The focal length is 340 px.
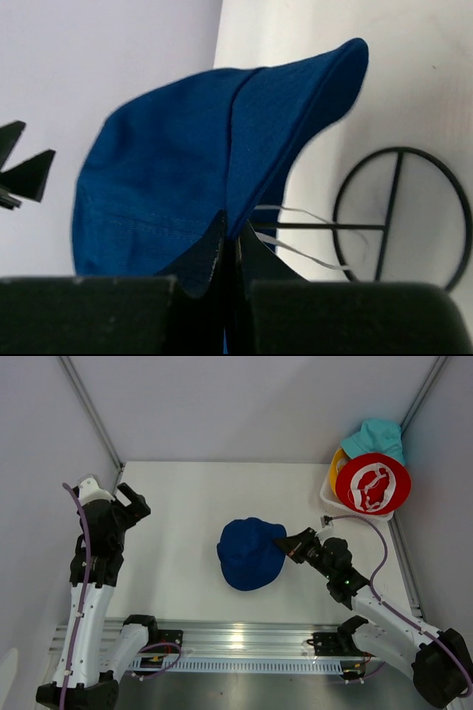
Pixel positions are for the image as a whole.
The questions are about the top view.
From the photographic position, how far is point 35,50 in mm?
689

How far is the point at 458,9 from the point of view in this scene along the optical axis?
26.7 cm

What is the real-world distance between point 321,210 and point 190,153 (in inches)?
9.01

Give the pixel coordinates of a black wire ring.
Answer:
(389, 225)

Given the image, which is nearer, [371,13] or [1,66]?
[371,13]

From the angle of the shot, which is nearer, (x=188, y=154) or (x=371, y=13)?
(x=188, y=154)

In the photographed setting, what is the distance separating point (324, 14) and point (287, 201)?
24.5cm

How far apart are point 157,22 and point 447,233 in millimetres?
756

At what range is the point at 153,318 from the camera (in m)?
0.032

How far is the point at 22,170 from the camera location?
0.495 meters

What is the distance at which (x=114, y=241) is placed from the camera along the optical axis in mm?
209

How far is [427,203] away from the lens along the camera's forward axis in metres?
0.272

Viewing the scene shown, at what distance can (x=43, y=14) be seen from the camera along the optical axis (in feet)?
2.266

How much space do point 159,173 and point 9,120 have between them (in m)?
0.635

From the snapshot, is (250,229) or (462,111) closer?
(250,229)

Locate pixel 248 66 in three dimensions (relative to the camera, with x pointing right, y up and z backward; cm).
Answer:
(2.1, 20.5, -62.2)

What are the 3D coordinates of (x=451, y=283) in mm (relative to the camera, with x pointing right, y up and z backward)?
(160, -80, -247)

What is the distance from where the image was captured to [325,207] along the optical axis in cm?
38.5
